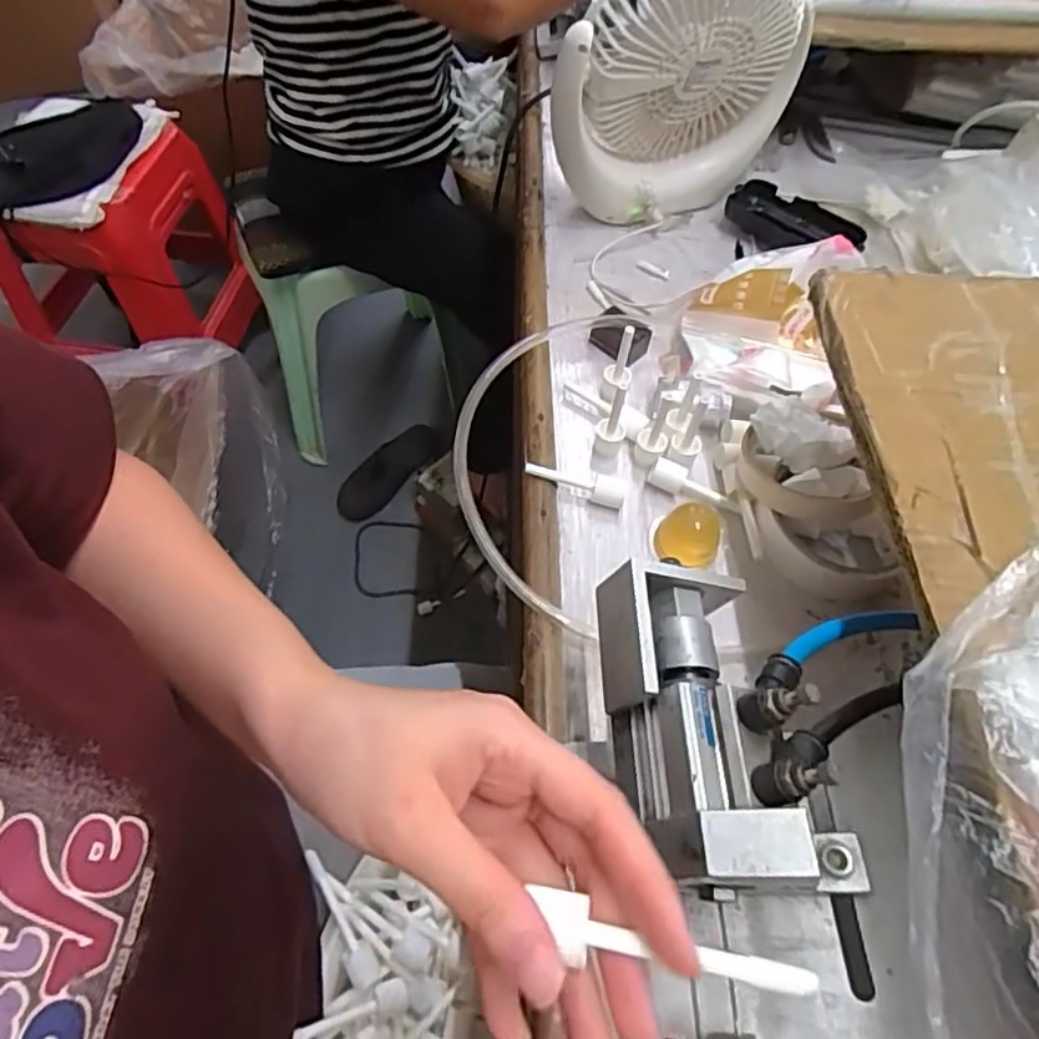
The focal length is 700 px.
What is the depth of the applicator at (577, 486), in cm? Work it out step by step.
Endpoints: (524, 472), (625, 497)
Real size ~ 6.5 cm
Apparent size = sqrt((625 - 524)**2 + (497 - 472)**2) = 104 px
Depth = focal length * real size / apparent size = 700 * 6.5 / 104 = 43.8 cm
